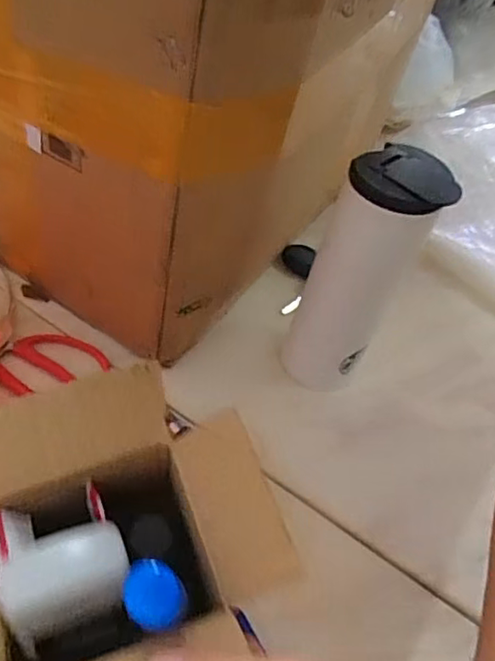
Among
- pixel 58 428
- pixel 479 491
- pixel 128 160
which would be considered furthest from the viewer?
pixel 479 491

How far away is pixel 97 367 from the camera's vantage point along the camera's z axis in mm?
517

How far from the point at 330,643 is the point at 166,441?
224 millimetres

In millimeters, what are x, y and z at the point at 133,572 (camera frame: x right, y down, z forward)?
(-52, 106, 254)

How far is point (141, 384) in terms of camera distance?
30.2cm

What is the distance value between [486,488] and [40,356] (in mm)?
395

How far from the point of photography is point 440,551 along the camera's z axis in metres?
0.482

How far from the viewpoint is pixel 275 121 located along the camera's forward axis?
374 millimetres

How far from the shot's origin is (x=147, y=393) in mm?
302

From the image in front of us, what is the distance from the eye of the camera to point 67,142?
0.392m

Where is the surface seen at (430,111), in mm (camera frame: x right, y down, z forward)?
(268, -333, 930)

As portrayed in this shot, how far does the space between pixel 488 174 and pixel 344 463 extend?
0.427 metres

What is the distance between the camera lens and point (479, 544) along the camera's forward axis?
0.489 m

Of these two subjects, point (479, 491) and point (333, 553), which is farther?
point (479, 491)

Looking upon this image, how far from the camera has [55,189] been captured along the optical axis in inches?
17.09

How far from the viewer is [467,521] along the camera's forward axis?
500 mm

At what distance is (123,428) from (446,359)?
0.391 m

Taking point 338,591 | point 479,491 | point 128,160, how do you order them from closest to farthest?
point 128,160, point 338,591, point 479,491

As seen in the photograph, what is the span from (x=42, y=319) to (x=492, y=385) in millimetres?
430

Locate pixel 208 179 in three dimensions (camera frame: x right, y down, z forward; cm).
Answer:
(-2.8, -9.8, 37.3)

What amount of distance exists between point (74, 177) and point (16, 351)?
0.182m

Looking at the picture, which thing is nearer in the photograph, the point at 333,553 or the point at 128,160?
the point at 128,160

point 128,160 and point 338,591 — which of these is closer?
point 128,160
